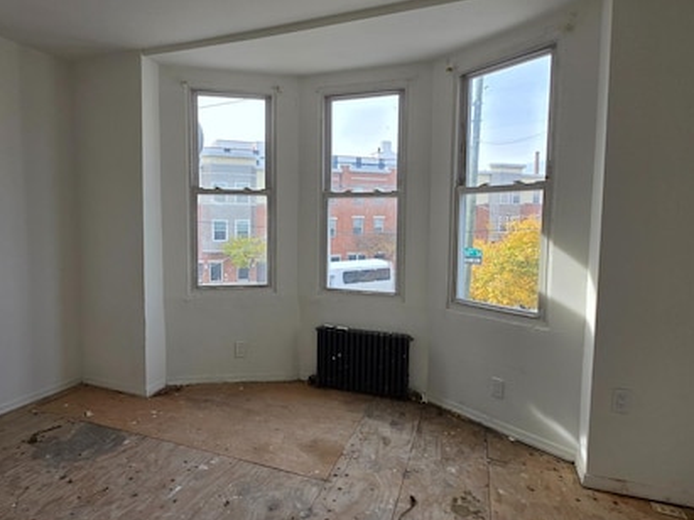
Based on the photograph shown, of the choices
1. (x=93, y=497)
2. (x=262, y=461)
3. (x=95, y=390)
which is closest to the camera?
(x=93, y=497)

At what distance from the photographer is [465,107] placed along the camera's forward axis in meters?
3.02

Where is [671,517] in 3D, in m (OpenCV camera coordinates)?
(1.47, 1.17, 2.14)

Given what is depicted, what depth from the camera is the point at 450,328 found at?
3150 mm

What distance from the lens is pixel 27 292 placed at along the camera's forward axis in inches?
116

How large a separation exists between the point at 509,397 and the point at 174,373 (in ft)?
8.18

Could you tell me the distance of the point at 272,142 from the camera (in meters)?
3.44

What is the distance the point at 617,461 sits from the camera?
2.29 m

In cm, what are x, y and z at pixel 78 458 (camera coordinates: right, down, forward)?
(-152, 112, 234)

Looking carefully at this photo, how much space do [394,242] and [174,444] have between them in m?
2.07

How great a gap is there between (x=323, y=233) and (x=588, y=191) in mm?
1859

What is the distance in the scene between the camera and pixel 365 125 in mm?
3406

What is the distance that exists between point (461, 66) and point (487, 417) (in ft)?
7.73

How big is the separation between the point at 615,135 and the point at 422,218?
53.1 inches

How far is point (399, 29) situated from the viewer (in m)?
2.61

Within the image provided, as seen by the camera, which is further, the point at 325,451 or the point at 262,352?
the point at 262,352

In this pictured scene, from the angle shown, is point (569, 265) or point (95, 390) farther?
point (95, 390)

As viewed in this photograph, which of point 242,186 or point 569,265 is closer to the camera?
point 569,265

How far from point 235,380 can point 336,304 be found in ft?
3.47

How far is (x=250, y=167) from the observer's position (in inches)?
136

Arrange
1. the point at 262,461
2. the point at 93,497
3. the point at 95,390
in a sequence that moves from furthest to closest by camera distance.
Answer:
the point at 95,390 → the point at 262,461 → the point at 93,497

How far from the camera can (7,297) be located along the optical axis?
2.81 metres

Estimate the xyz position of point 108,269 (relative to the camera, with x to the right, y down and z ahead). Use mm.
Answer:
(-1854, 68, 3183)
